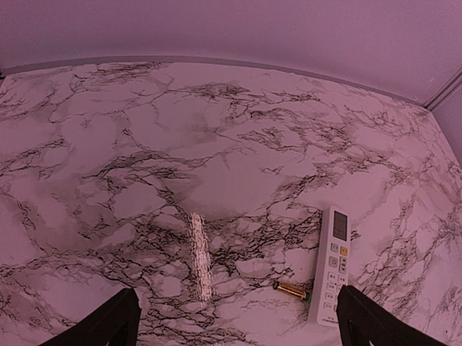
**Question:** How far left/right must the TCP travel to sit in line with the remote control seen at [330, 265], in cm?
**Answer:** right by 10.3 centimetres

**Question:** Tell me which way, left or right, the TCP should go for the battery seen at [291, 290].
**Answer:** right

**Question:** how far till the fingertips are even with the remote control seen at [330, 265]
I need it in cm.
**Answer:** 12.0 centimetres

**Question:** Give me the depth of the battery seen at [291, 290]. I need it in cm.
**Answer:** 24.0 centimetres

